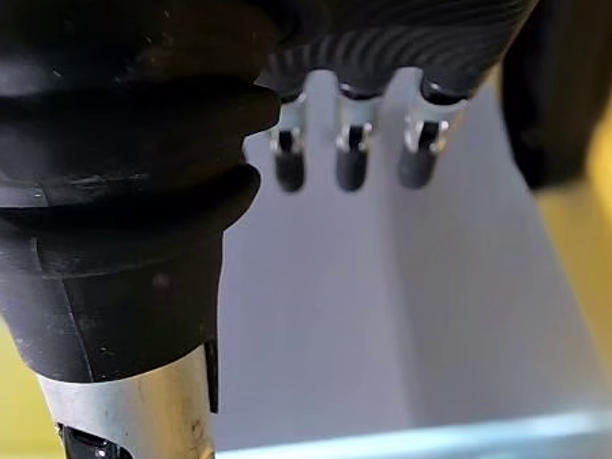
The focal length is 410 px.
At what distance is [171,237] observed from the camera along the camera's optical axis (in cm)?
5.7

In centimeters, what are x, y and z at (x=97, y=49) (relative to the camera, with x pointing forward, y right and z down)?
(4.5, -2.3, -1.9)

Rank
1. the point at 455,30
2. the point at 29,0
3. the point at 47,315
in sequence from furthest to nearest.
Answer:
1. the point at 455,30
2. the point at 47,315
3. the point at 29,0

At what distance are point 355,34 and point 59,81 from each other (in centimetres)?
6.3

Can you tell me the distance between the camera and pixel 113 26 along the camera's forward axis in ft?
0.146

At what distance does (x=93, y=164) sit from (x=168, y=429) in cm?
5.5

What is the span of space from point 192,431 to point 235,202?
0.050 m

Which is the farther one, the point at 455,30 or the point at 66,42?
the point at 455,30

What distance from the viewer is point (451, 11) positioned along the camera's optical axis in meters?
0.082

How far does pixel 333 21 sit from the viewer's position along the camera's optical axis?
0.079m

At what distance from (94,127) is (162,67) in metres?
0.011

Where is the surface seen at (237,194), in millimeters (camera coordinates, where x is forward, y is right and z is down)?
(66, -11, -6)

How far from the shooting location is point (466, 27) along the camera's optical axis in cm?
8.7

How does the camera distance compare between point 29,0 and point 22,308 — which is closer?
point 29,0

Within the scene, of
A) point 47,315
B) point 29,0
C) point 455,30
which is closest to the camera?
point 29,0

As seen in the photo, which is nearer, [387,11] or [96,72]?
[96,72]

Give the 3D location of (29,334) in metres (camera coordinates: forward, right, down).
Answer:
(0.063, -0.043, 0.016)

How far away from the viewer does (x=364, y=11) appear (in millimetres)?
82

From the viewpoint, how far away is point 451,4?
3.17 inches

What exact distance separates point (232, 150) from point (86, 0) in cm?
2.7

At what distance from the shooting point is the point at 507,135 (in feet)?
0.987

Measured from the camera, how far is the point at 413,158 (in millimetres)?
171
